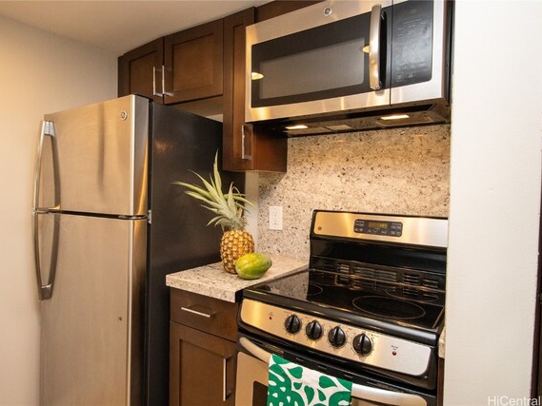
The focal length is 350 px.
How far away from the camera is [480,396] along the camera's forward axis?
0.87 metres

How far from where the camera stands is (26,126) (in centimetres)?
193

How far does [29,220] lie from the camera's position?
197cm

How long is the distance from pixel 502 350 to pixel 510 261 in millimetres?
213

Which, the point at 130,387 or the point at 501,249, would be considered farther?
the point at 130,387

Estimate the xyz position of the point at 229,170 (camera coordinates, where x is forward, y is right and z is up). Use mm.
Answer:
(1791, -216, 166)

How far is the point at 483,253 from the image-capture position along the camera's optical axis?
0.86 m

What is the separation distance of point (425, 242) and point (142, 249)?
119 cm

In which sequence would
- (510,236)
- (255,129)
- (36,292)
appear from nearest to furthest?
(510,236), (255,129), (36,292)

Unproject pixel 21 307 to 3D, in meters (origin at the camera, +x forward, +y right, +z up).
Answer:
(1.93, -1.41, -0.59)

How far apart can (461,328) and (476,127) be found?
1.63 feet

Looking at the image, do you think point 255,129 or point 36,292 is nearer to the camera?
point 255,129

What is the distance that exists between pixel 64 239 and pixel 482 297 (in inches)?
70.1

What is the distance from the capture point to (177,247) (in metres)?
1.65

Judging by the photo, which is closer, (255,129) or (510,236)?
(510,236)

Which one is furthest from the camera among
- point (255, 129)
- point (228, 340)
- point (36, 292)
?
point (36, 292)

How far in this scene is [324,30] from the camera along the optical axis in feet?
4.47

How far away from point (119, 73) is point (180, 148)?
107cm

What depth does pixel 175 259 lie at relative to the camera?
164 cm

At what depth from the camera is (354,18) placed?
4.26 ft

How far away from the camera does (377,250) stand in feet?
5.13

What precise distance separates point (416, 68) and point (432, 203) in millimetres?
620

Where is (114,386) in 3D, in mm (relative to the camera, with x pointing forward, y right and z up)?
(1529, -690, -812)
